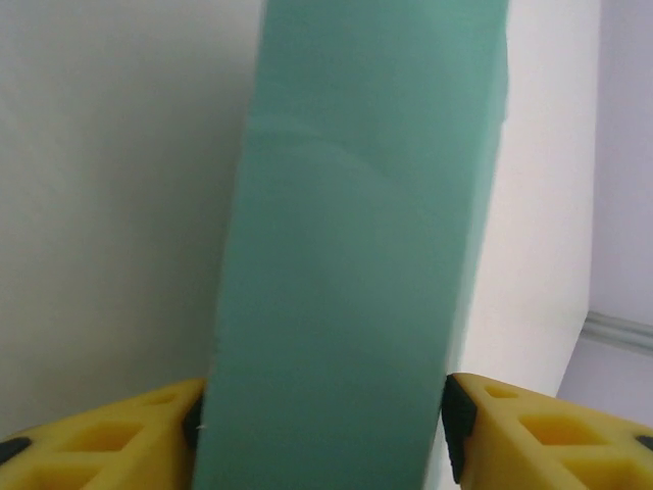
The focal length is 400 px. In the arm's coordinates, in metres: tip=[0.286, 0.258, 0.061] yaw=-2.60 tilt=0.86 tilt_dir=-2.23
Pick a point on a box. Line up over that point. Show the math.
Box: pixel (352, 236)
Spot straight below the gripper: (225, 342)
Offset right in the image: about -0.012 m (measured parallel to the ground, though from here the point appears right of the landing spot)
Offset up in the image: about 0.041 m
Image right, in the arm's axes = (cos(yaw), sin(yaw)) = (cos(-2.60), sin(-2.60)) = (-0.857, -0.516)
Image up, in the arm's axes = (-sin(yaw), cos(yaw)) = (0.516, -0.857)
Move = offset right * image right + offset up * image up = -0.012 * (-0.857, -0.516) + 0.041 * (0.516, -0.857) = (0.031, -0.029) m
New position = tip + move = (0.286, 0.258) + (0.031, -0.029) = (0.317, 0.229) m
Distance to move = sqrt(0.031^2 + (-0.029)^2) = 0.042 m
Lined up before the move (within 0.02 m)? 0.042 >= 0.02, so no
